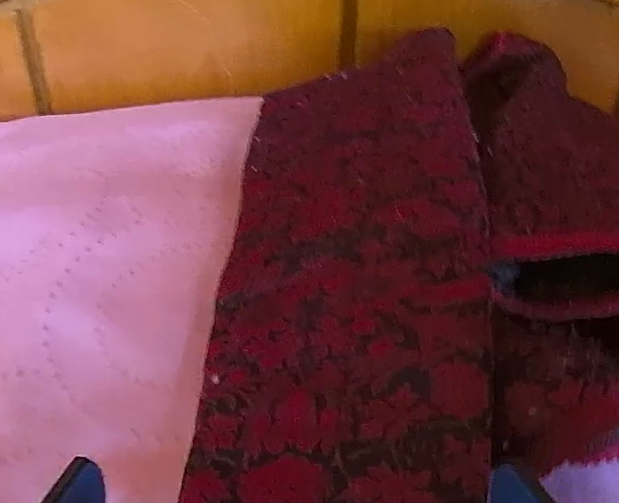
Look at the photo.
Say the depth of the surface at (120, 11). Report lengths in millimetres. 459 mm.
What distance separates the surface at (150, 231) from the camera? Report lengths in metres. 0.270 m.
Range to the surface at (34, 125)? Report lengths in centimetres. 44.9 cm.
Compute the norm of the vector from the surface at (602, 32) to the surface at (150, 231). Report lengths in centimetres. 54.7 cm.
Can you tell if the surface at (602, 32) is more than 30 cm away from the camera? Yes.
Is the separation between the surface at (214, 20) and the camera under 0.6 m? Yes.
